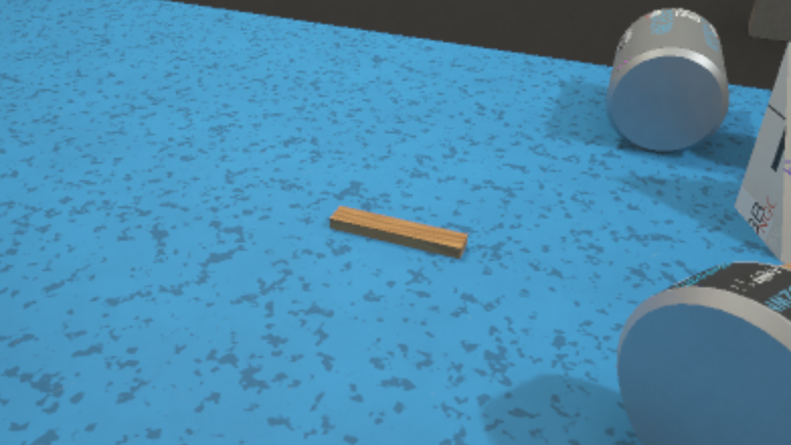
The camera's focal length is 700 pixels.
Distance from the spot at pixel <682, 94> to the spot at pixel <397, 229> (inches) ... 8.6
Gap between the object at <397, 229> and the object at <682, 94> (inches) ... 6.6
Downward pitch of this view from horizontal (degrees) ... 32
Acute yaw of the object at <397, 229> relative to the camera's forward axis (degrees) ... 72
